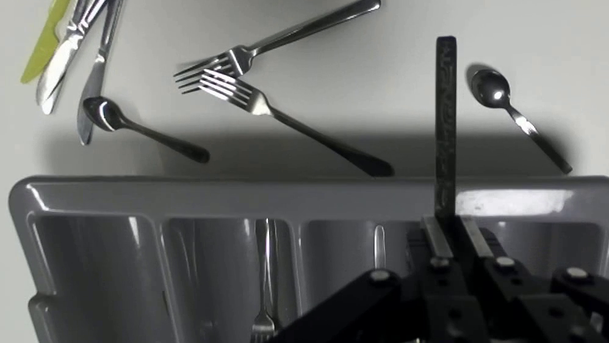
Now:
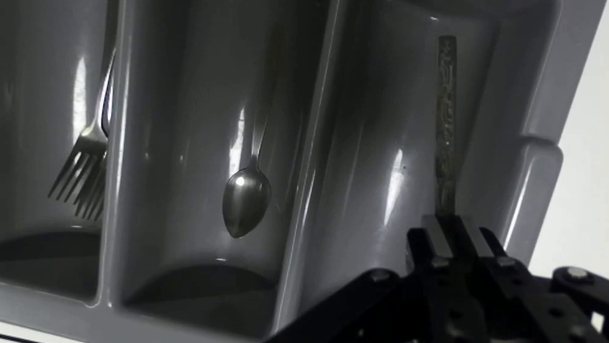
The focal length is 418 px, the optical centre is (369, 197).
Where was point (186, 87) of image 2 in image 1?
[328, 289]
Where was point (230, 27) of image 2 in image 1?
[347, 238]
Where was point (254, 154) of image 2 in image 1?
hidden
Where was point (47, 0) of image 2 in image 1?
[219, 250]
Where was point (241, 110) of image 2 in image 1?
hidden
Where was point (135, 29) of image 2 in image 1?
[307, 292]
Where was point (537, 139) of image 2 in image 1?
hidden
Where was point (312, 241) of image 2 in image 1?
out of view
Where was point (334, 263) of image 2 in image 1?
out of view
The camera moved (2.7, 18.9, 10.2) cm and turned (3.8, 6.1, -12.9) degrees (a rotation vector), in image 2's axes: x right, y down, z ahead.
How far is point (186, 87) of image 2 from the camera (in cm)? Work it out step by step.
Same point in image 1: (328, 289)
Lens distortion: small
With the camera's turn undone = (328, 289) rotated by (-3.8, -6.1, 12.9) degrees = (258, 303)
Parallax in y = 303 - 87 = 216 px
Pixels from centre = 303 - 197 = 106 px
Depth = (focal length × move down - pixels from centre × move ahead) / parallax = (418 × 18.9 - 106 × 10.2) / 216 = (7900.2 - 1081.2) / 216 = 6819 / 216 = 31.6 cm
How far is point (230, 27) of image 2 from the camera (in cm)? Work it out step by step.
Same point in image 1: (347, 238)
Lens distortion: small
With the camera's turn undone = (347, 238) rotated by (-3.8, -6.1, 12.9) degrees = (290, 256)
Parallax in y = 256 - 27 = 229 px
Pixels from centre = 256 - 197 = 59 px
Depth = (focal length × move down - pixels from centre × move ahead) / parallax = (418 × 18.9 - 59 × 10.2) / 229 = (7900.2 - 601.8) / 229 = 7298.4 / 229 = 31.9 cm
